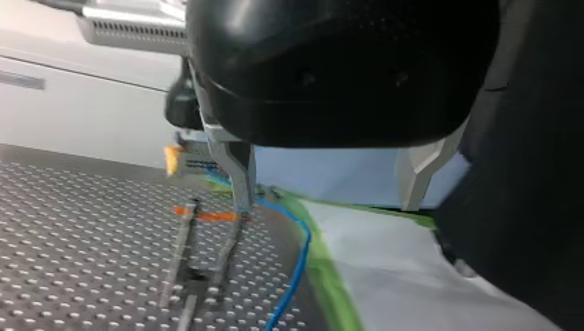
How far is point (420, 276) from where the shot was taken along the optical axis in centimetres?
61.0

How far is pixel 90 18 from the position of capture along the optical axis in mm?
254

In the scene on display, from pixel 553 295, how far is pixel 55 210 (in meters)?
0.677

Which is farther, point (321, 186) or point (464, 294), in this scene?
point (321, 186)

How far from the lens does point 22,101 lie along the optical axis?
3.195ft

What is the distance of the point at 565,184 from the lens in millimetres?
609

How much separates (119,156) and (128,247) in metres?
0.696

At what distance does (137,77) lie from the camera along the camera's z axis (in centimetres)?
103.9

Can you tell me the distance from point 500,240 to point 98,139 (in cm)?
92.4

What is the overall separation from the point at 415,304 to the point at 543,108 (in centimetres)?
37.2

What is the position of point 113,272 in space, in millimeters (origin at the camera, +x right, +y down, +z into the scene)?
(-175, 90, 402)

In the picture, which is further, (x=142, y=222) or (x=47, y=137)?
(x=47, y=137)

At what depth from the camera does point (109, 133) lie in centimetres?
104.8

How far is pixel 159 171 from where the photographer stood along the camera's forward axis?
0.652m

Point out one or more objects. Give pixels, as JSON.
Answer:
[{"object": "blue cable", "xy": [303, 254]}]

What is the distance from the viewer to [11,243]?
39.8cm

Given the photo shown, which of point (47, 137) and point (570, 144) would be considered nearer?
point (570, 144)

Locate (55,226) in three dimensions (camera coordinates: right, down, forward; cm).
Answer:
(-25.5, 5.1, 44.5)
